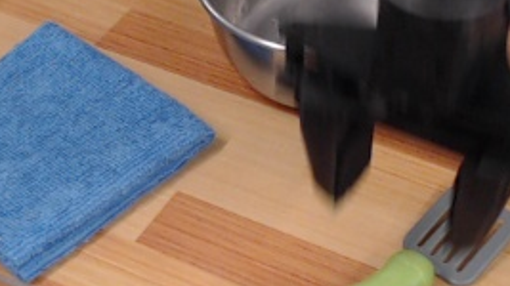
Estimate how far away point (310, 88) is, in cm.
37.7
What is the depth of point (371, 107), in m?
0.38
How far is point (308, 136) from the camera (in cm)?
38.8
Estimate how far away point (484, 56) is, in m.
0.36
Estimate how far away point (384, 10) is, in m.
0.34
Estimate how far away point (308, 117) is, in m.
0.38
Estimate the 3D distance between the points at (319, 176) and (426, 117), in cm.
4.8
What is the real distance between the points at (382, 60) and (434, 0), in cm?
4.0
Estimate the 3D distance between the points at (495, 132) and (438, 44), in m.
0.05
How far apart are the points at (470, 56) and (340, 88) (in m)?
0.06
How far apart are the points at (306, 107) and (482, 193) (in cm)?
6.3
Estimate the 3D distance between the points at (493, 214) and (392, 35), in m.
0.07
